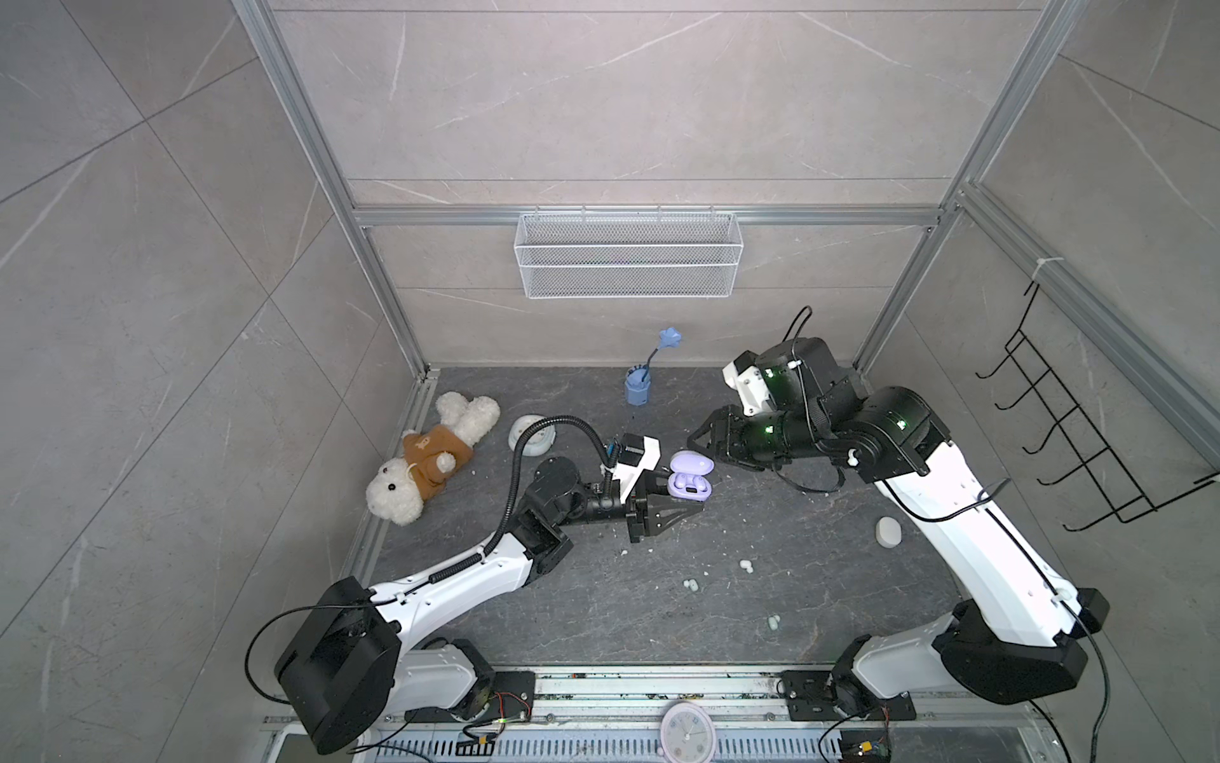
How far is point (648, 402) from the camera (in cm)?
114.9
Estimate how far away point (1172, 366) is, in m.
0.57
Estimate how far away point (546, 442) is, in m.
1.04
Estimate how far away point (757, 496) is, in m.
0.99
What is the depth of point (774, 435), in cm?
51.6
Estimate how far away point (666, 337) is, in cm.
95.7
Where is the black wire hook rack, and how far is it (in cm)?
(1043, 387), 73.8 cm
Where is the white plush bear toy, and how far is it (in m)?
(466, 421), 0.986 m
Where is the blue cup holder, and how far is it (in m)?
(638, 378), 1.088 m
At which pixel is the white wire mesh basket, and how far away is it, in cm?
(614, 261), 89.8 cm
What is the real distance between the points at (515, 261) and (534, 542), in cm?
54.2
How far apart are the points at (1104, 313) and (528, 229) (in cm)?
92.9
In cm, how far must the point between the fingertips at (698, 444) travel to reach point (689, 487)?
6.2
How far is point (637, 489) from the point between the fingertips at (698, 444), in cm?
10.7
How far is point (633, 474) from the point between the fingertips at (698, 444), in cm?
11.5
